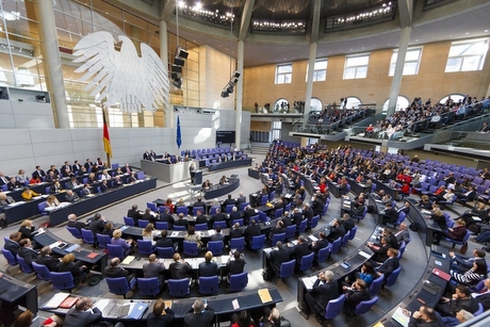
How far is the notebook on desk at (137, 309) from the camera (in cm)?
347.9
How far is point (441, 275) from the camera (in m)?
4.379
